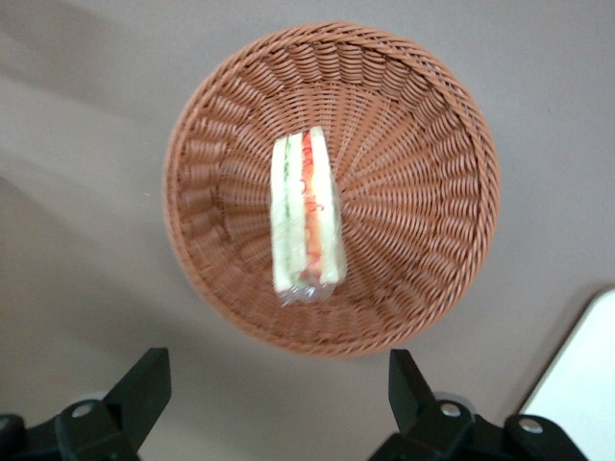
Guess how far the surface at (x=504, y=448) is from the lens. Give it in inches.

About 3.7 in.

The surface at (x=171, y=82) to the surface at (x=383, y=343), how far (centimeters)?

About 32.7 cm.

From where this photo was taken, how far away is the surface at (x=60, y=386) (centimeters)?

About 46.3 cm.

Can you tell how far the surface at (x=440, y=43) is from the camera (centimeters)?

About 33.8 cm.

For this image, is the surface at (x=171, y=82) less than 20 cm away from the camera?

Nope.

